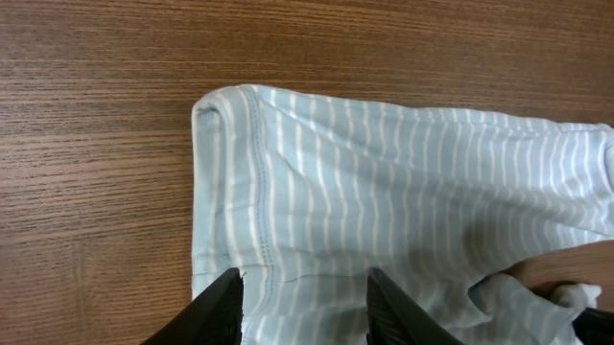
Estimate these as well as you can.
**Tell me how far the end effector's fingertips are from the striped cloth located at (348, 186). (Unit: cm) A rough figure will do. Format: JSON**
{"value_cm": 9}

